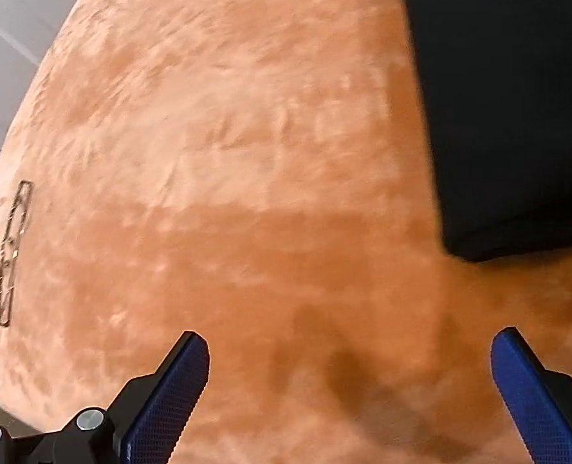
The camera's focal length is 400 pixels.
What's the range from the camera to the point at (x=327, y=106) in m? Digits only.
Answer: 0.221
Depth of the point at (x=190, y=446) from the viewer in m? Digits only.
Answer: 0.187
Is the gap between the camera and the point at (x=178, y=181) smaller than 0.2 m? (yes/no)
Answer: No
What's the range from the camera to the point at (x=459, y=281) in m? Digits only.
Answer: 0.155
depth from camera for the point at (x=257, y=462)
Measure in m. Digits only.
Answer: 0.170
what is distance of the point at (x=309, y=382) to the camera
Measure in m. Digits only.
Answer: 0.170
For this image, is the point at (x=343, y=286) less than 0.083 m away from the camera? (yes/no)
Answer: No
